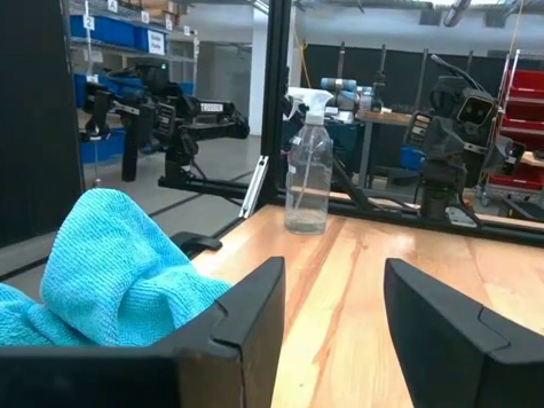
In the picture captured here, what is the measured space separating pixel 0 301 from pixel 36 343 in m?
0.051

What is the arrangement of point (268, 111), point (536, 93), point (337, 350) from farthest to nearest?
1. point (536, 93)
2. point (268, 111)
3. point (337, 350)

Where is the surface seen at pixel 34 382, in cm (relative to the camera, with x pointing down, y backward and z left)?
(1.7, -3.8, 2.3)

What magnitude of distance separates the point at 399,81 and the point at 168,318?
4468 millimetres

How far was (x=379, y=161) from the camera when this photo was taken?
325.5 cm

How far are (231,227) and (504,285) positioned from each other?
0.455 m

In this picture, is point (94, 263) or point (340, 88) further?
point (340, 88)

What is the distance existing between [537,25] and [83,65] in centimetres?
477.2

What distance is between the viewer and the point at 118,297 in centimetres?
19.2

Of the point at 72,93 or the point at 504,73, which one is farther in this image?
the point at 504,73

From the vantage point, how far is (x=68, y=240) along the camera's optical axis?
204 mm

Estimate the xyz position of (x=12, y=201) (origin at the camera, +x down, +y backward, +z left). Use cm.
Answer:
(-1.7, -245.6, 162.4)

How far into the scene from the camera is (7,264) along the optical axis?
2.232m

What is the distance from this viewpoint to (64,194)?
278.8 centimetres

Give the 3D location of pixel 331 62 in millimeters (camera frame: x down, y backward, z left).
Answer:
(-1726, -4502, -736)

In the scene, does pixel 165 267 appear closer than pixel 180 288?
No

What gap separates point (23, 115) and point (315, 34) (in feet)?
11.638

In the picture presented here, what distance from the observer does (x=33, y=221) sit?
258.6 centimetres

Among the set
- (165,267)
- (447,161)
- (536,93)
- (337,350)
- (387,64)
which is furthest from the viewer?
(387,64)

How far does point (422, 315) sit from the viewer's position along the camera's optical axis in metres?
0.077

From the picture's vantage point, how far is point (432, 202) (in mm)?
728

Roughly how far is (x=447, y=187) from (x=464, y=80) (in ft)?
0.681

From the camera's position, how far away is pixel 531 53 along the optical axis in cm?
381.0
